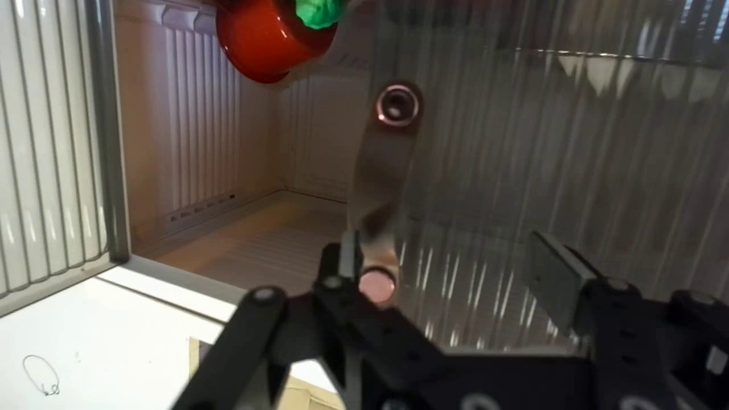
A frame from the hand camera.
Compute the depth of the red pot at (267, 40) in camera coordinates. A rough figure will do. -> 38 centimetres.
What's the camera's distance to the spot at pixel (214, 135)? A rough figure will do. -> 43 centimetres.
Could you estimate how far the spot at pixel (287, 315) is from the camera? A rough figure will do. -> 11 centimetres.
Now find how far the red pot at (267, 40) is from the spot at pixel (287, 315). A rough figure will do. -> 33 centimetres.
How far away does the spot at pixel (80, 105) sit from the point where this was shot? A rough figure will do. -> 27 centimetres.
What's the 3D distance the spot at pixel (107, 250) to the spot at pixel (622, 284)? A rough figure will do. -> 33 centimetres.
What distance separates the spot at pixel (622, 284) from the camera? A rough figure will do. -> 12 centimetres.
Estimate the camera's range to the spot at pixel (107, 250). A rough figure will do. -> 31 centimetres.
